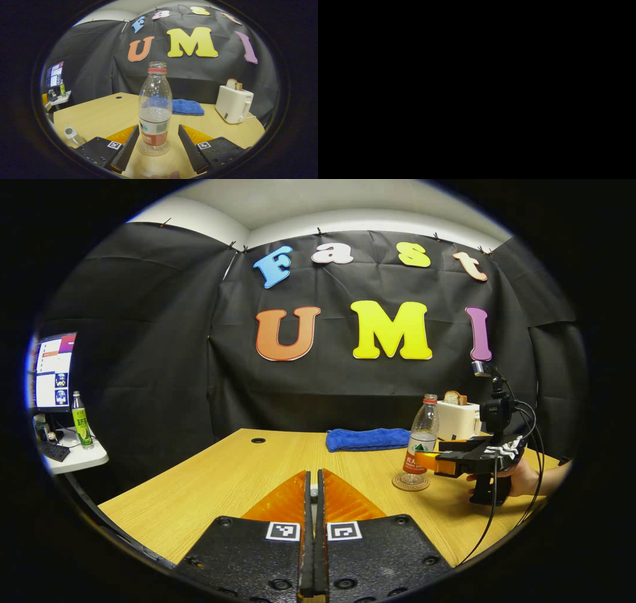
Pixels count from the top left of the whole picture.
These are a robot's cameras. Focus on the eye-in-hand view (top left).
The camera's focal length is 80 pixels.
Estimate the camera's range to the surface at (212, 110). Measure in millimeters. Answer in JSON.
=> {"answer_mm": 367}
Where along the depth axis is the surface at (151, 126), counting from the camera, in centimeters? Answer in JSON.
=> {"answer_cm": 12.5}
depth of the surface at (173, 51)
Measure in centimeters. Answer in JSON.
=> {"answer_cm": 46.7}
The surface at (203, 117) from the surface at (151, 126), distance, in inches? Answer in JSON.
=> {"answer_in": 11.8}
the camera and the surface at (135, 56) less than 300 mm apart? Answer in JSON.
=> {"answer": false}
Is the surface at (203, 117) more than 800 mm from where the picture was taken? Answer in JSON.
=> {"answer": false}
